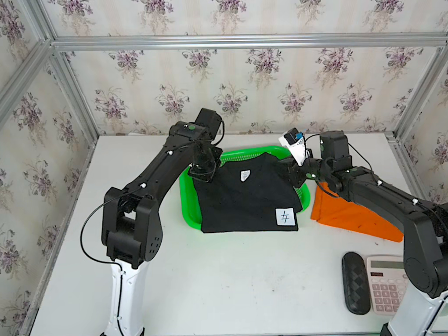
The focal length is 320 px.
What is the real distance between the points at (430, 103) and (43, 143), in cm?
126.4
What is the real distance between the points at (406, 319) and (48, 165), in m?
1.017
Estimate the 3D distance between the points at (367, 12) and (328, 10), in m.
0.115
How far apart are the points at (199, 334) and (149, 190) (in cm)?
44.3
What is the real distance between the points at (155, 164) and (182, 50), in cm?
54.8
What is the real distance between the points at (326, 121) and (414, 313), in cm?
79.4
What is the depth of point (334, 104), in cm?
118.5
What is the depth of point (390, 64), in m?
1.057
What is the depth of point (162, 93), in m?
1.144
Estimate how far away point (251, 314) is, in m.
0.868
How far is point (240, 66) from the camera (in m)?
1.073
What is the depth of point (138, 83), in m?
1.115
